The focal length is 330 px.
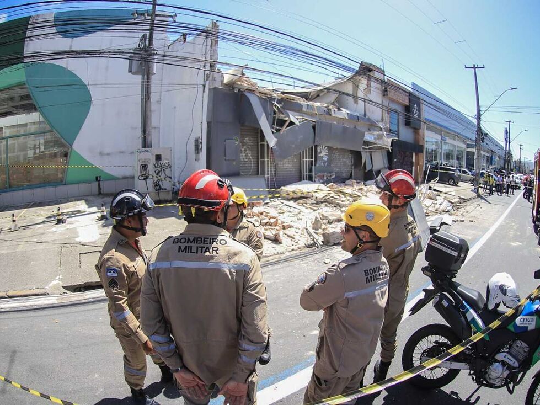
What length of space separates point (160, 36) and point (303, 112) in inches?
283

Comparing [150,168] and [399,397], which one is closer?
[399,397]

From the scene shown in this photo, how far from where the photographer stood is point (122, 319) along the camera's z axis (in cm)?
240

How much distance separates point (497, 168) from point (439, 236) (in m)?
67.2

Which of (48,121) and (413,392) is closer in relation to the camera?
(413,392)

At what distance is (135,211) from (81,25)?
1421cm

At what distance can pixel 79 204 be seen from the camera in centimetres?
1153

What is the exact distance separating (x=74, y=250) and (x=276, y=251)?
4.28 meters

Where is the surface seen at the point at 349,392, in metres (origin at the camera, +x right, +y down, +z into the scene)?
(0.50, 1.19, 2.07)

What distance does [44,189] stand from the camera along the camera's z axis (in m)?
12.6

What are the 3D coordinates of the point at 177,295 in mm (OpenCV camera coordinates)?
(-467, 472, 1689)

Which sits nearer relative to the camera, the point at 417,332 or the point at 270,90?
the point at 417,332

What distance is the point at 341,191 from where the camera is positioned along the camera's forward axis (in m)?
14.0

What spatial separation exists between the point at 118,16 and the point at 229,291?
15.2 meters

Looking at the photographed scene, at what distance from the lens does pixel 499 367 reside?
2.53 metres

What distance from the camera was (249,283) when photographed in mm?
1719

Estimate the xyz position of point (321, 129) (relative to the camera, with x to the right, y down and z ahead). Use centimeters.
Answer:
(259, -361, 1641)

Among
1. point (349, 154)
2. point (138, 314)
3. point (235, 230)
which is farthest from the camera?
point (349, 154)

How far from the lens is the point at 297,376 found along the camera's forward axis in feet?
10.1

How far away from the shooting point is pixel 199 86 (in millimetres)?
12060

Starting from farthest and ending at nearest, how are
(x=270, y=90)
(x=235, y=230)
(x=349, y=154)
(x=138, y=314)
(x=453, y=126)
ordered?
(x=453, y=126)
(x=349, y=154)
(x=270, y=90)
(x=235, y=230)
(x=138, y=314)

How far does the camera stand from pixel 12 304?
5.04 m

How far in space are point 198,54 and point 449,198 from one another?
1468 cm
